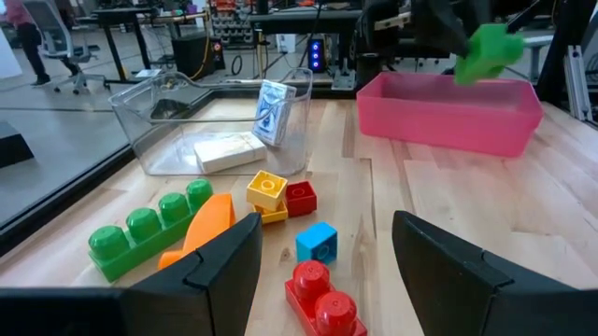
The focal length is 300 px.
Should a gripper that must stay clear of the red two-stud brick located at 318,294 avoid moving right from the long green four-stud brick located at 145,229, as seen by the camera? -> yes
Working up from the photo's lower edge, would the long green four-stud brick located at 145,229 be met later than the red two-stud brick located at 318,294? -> yes
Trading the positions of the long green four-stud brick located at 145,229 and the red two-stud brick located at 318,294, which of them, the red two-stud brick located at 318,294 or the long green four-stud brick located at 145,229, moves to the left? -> the red two-stud brick
